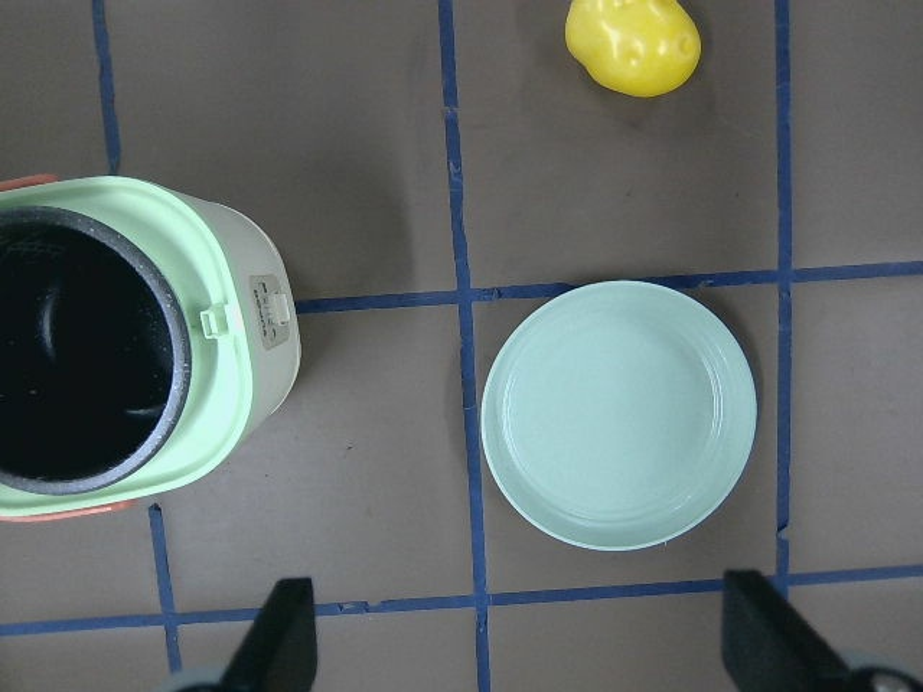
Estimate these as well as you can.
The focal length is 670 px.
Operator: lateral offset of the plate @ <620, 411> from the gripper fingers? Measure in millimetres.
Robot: From here, 104 mm right.
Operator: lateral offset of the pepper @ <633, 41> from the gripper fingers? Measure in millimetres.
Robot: From here, 96 mm right.
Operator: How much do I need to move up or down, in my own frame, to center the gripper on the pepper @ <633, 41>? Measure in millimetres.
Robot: Offset is 230 mm up.
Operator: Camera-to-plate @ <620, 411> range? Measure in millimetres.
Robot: Around 502 mm.
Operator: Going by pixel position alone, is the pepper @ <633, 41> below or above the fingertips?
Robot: The pepper @ <633, 41> appears above the fingertips in the shot.
